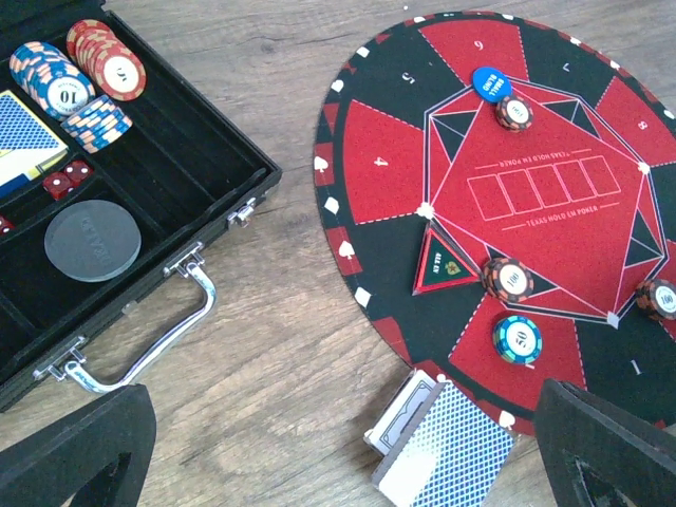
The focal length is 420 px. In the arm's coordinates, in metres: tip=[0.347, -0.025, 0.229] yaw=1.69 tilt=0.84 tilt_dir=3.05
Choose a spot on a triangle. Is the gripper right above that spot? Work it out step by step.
Triangle: pixel (445, 268)
Going straight down, the gripper lands at: (277, 418)
Gap right in the picture: about 0.138 m
Gap up in the picture: about 0.120 m
Picture right, in the arm's axes = (cos(yaw), sin(yaw)) = (cos(1.69), sin(1.69)) = (-0.119, 0.993)
Picture up, in the arm's axes = (-sin(yaw), cos(yaw)) = (-0.993, -0.119)
Move = gap right * picture right + gap up * picture up = 0.138 * (-0.119, 0.993) + 0.120 * (-0.993, -0.119) = (-0.136, 0.123) m
Goal = tip + move = (0.347, -0.025) + (-0.136, 0.123) = (0.211, 0.098) m
Length of the move = sqrt((-0.136)^2 + 0.123^2) = 0.183 m
Lined up (within 0.02 m)? 0.183 >= 0.02, so no
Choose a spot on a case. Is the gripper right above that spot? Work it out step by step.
Case: pixel (184, 171)
Going straight down, the gripper lands at: (277, 418)
Gap right in the picture: about -0.083 m
Gap up in the picture: about 0.181 m
Picture right, in the arm's axes = (cos(yaw), sin(yaw)) = (cos(1.69), sin(1.69)) = (-0.119, 0.993)
Picture up, in the arm's axes = (-sin(yaw), cos(yaw)) = (-0.993, -0.119)
Move = gap right * picture right + gap up * picture up = -0.083 * (-0.119, 0.993) + 0.181 * (-0.993, -0.119) = (-0.170, -0.104) m
Goal = tip + move = (0.347, -0.025) + (-0.170, -0.104) = (0.177, -0.129) m
Length of the move = sqrt((-0.170)^2 + (-0.104)^2) = 0.199 m
Lined up (within 0.02 m)? 0.199 >= 0.02, so no
